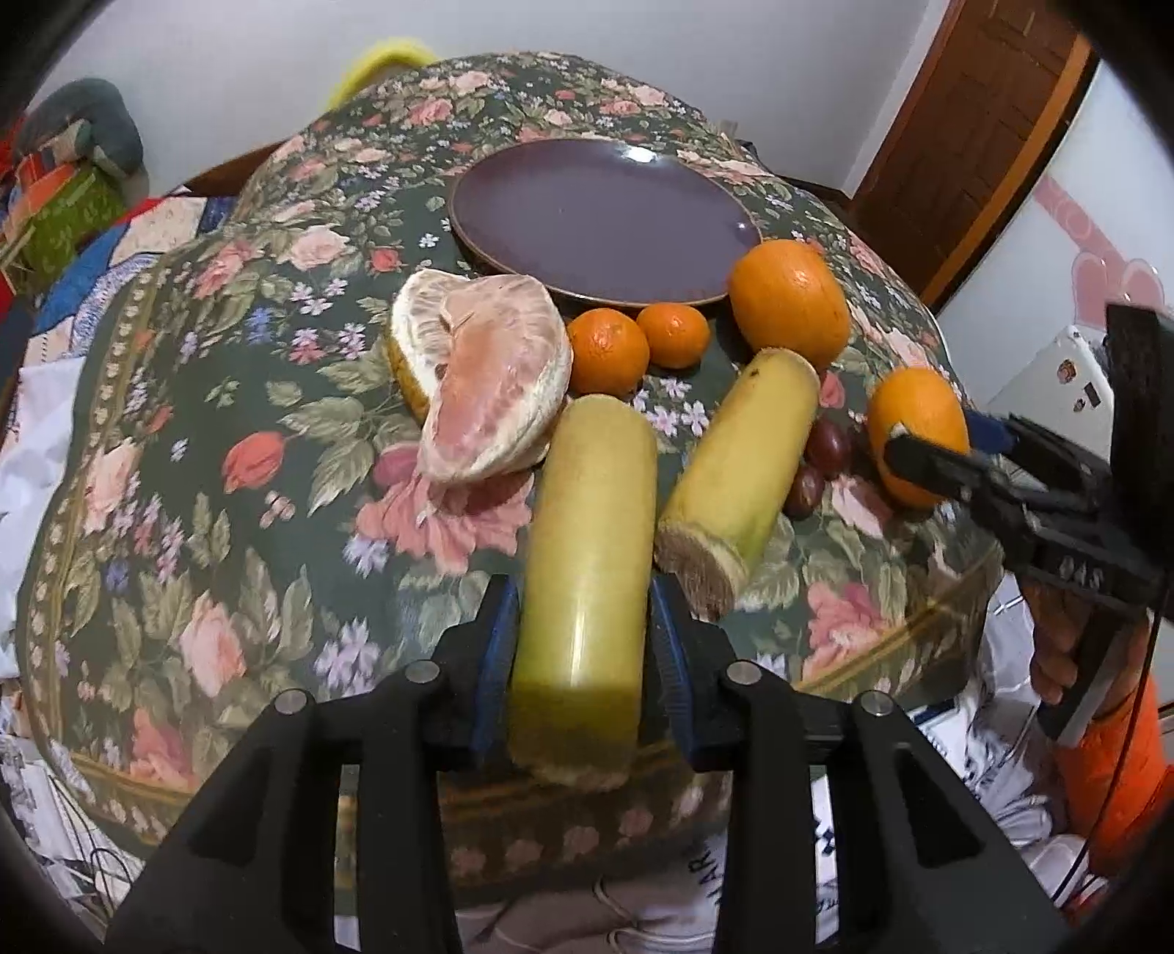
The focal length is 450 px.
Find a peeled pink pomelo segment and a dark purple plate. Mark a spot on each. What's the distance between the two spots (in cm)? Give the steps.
Peeled pink pomelo segment: at (507, 372), depth ~ 14.1 cm
Dark purple plate: at (609, 223), depth ~ 24.7 cm
Gap across the image ~ 12.7 cm
Depth gap = 24.7 - 14.1 = 10.6 cm
Total distance = sqrt(gap across the image**2 + depth gap**2) = sqrt(12.7**2 + 10.6**2) = 16.5 cm
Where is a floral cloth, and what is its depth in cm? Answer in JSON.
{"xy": [246, 534], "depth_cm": 12.1}
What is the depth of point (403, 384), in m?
0.155
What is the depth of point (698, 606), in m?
0.134
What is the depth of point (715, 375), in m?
0.197
